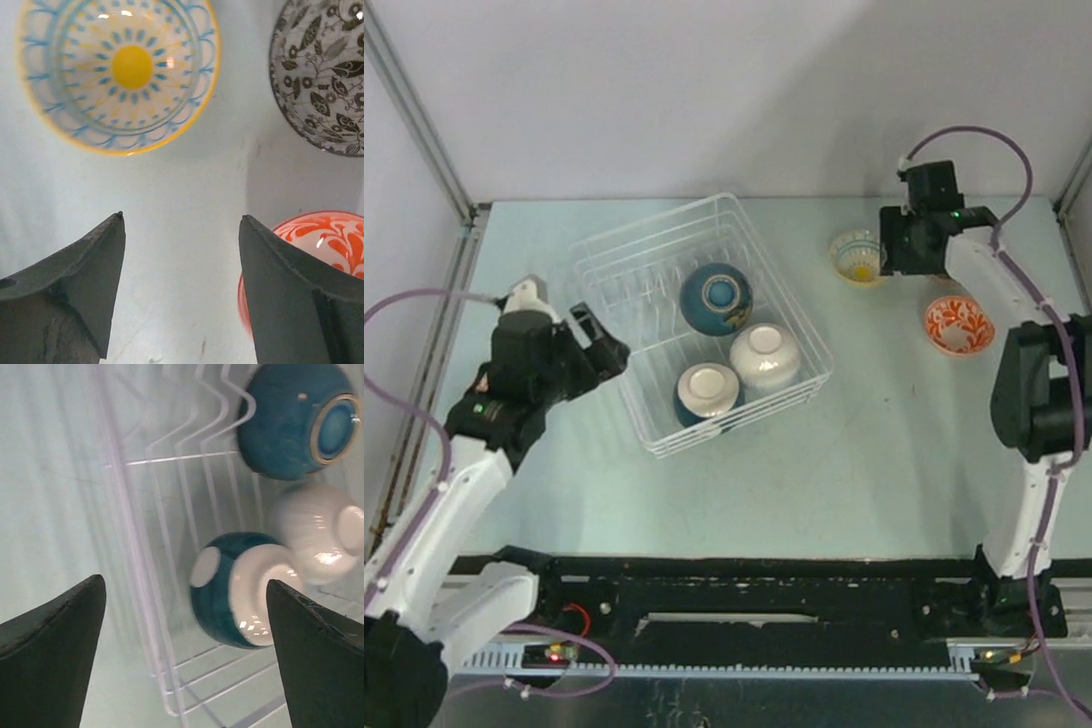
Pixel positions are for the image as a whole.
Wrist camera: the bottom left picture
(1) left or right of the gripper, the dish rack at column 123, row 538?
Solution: Hmm, left.
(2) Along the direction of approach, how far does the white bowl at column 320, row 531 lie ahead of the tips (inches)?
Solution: That'd be 5.4 inches.
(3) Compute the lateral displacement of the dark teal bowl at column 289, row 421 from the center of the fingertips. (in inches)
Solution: About 3.5 inches to the right.
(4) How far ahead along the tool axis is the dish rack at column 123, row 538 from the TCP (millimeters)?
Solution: 121 millimeters or so.
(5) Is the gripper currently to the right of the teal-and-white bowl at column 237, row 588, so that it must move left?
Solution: No.
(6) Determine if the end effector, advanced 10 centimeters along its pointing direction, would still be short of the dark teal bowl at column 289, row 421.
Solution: Yes.
